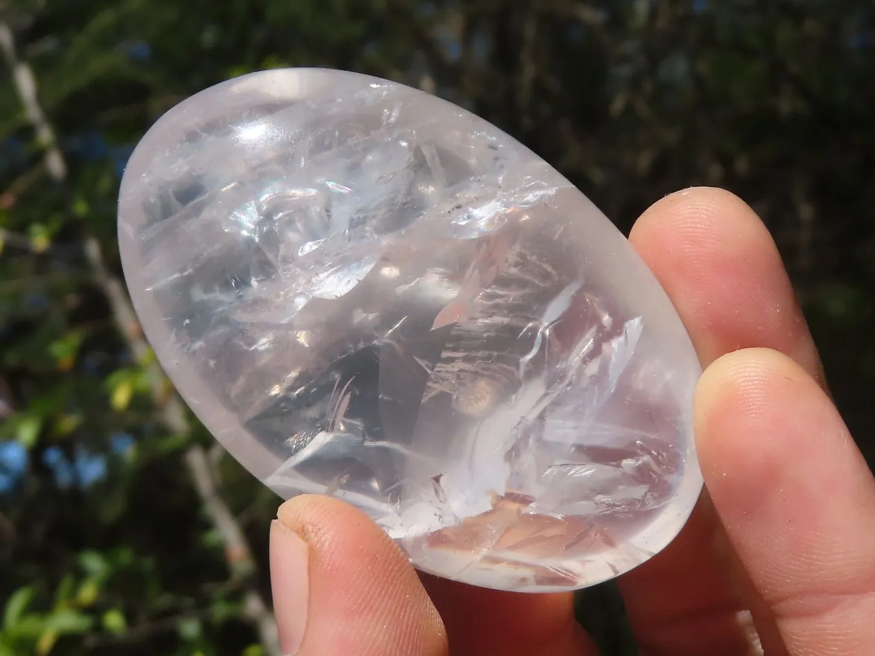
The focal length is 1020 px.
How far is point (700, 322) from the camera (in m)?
0.114
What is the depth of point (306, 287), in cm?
10.1
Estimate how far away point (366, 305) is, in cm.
10.0
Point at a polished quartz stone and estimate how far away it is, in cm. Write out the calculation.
Position in the image: (412, 327)
Opposite edges: (150, 131), (679, 524)
Apparent span = √((679 − 150)² + (524 − 131)²) = 659 px
True span ≈ 6.6 cm
Depth = focal length × true span ÷ apparent span = 1020 × 6.6 ÷ 659 = 10.2 cm
